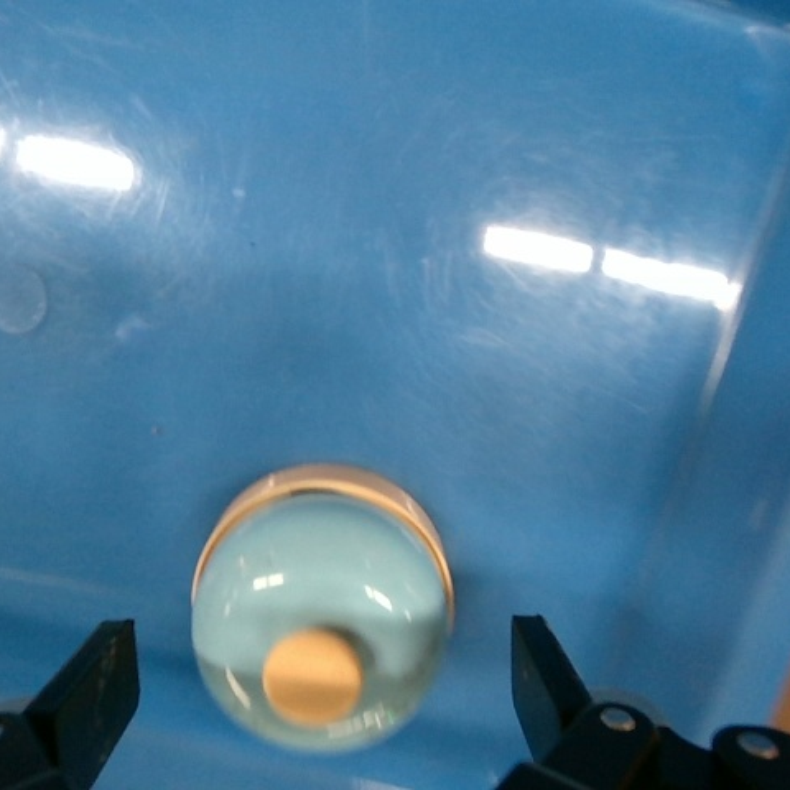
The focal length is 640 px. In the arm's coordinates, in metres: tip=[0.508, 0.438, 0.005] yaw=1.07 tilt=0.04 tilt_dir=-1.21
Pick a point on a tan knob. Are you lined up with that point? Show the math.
Tan knob: at (313, 670)
Where the gripper would land: (323, 629)
Offset right in the image ≈ 0.001 m
Offset up in the image ≈ 0.012 m (as if seen from straight overhead; perspective puts the point's pixel below the landing spot)
Image right, in the arm's axes = (cos(yaw), sin(yaw)) = (cos(1.07), sin(1.07)) = (0.480, 0.877)
Image up, in the arm's axes = (-sin(yaw), cos(yaw)) = (-0.877, 0.480)
Move = offset right × image right + offset up × image up = 0.001 × (0.480, 0.877) + 0.012 × (-0.877, 0.480) = (-0.010, 0.007) m
Goal = tip + move = (0.508, 0.438) + (-0.010, 0.007) = (0.498, 0.445) m
Distance to move = √((-0.010)² + 0.007²) = 0.012 m
Lined up (within 0.02 m)? 0.012 < 0.02, so yes
